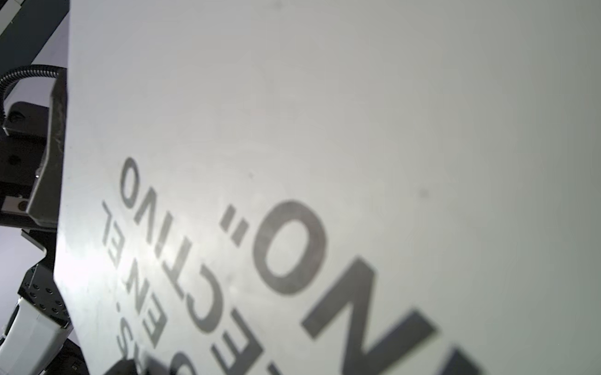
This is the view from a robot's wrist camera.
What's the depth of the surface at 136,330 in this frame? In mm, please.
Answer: 97
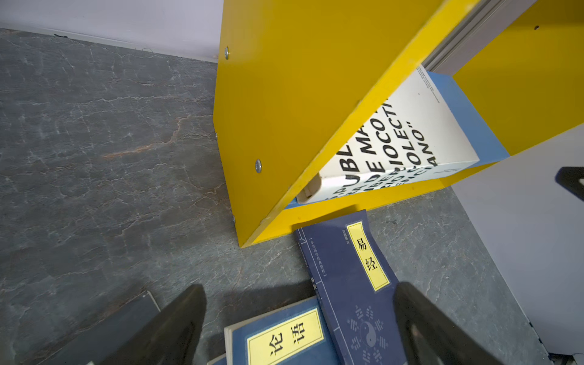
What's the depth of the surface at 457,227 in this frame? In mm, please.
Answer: 474
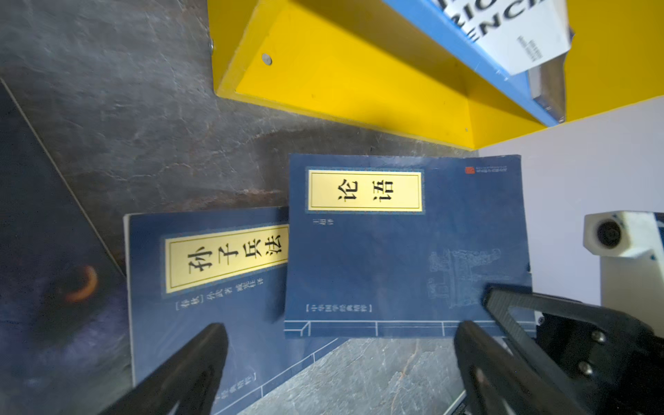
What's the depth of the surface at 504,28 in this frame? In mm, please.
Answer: 161
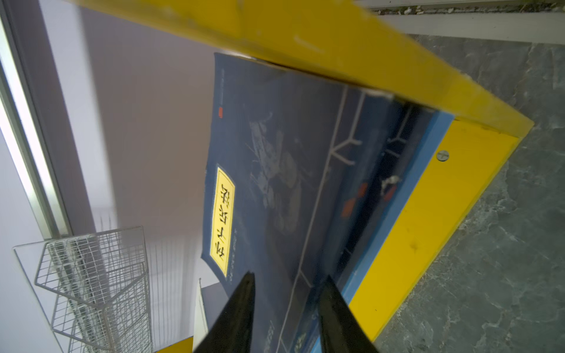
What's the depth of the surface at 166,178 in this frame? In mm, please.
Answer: 403
